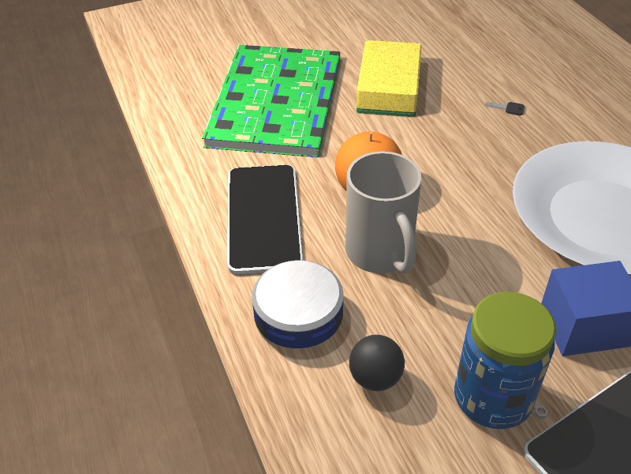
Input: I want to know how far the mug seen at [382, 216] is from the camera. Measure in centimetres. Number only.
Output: 70.3
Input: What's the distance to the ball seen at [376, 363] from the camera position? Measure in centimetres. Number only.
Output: 63.4
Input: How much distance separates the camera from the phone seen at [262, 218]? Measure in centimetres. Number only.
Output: 80.5
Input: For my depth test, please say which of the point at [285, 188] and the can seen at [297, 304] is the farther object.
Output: point at [285, 188]
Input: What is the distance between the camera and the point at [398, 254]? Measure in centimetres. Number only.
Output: 74.0
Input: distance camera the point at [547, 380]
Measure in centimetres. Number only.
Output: 67.1
